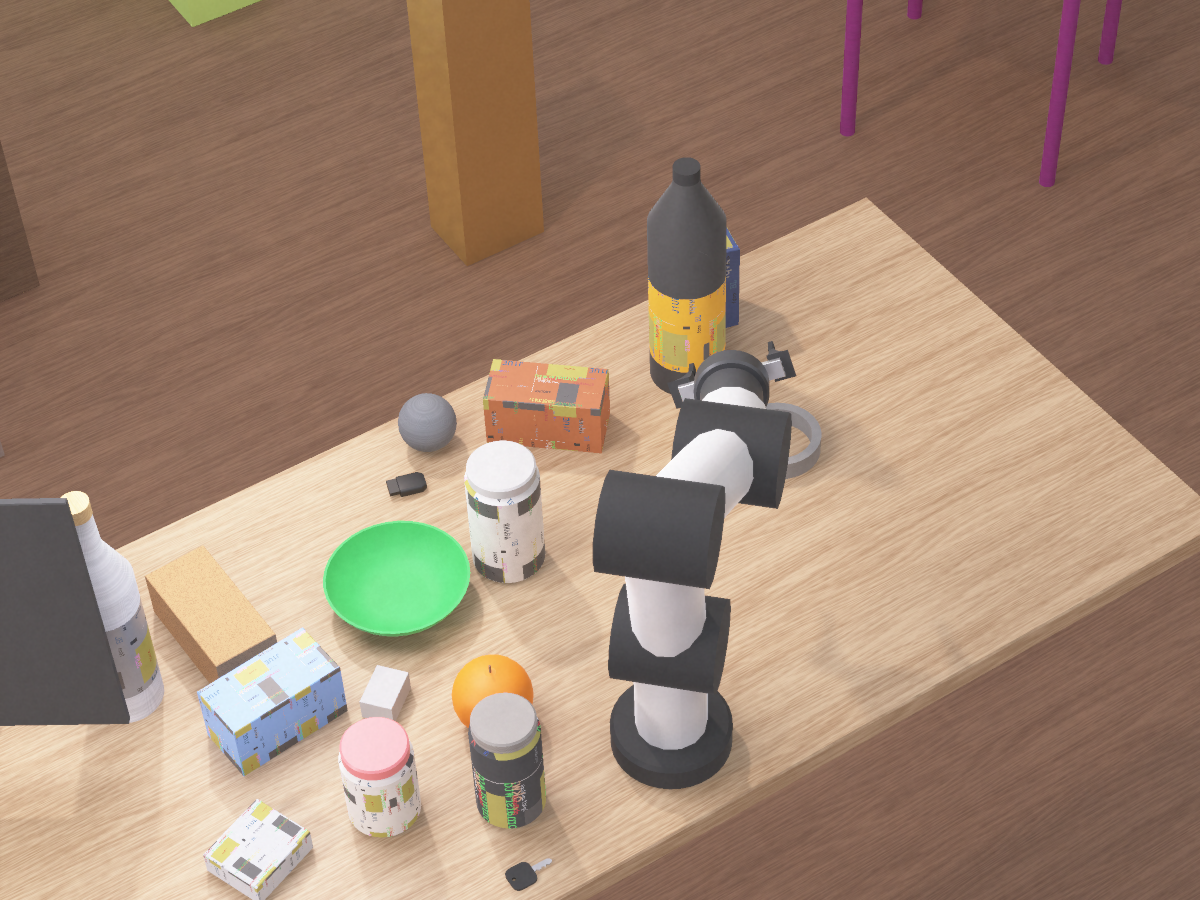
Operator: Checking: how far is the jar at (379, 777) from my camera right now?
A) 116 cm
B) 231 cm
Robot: B
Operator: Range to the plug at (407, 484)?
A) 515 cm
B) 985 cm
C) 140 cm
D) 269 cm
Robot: D
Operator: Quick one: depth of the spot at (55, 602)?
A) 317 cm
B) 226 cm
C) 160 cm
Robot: B
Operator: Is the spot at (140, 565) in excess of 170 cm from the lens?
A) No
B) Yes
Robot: B
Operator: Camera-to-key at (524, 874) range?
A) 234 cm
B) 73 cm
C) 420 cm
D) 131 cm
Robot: A
